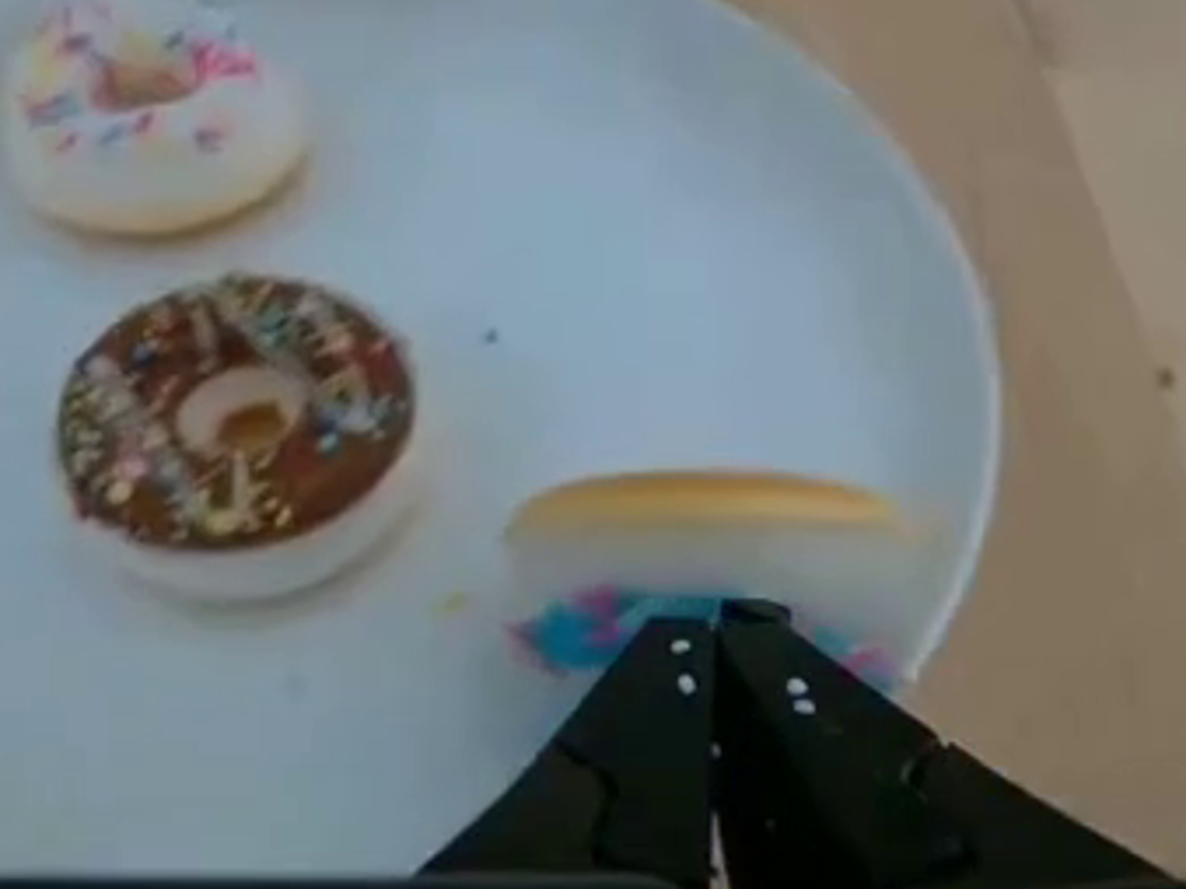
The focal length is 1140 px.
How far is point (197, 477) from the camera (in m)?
0.14
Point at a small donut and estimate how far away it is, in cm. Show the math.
Pixel: (152, 113)
Endpoints: (8, 157), (273, 68)
Size in pixels = sqrt((273 - 8)^2 + (157 - 68)^2) = 280 px
Real size: about 4.4 cm
Distance = focal length * real size / size in pixels = 1140 * 4.4 / 280 = 17.9 cm
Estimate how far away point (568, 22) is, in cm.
22.2
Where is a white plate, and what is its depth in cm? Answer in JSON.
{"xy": [617, 204], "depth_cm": 20.5}
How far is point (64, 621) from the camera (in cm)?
14.7
